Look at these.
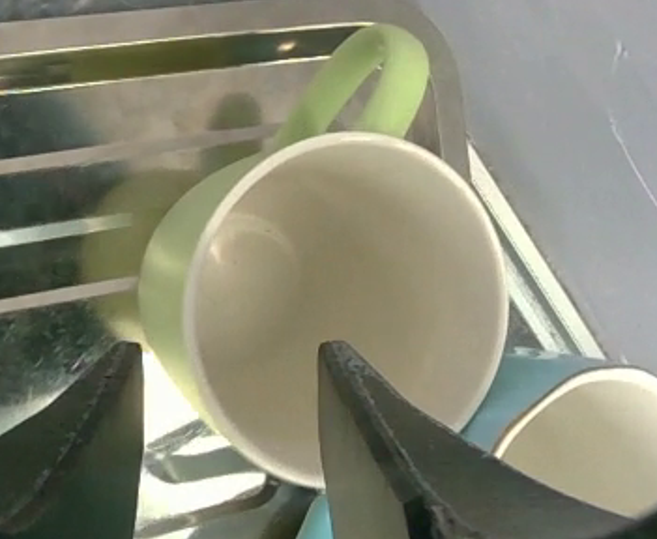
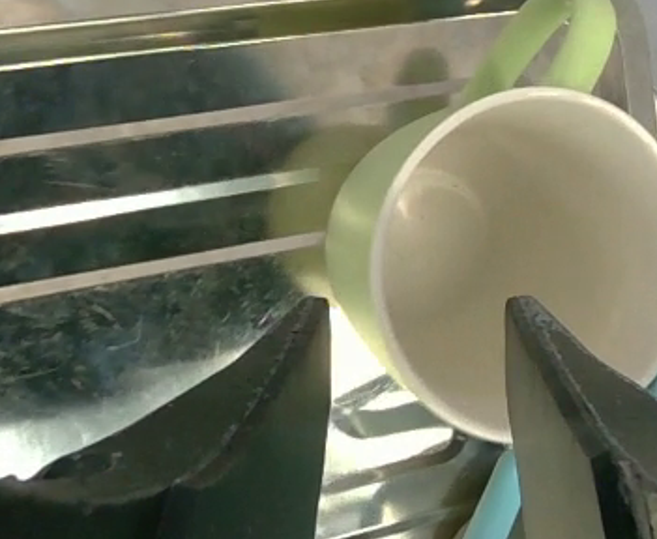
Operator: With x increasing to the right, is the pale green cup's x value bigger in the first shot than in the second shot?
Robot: no
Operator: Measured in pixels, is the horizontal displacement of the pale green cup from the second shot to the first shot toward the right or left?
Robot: left
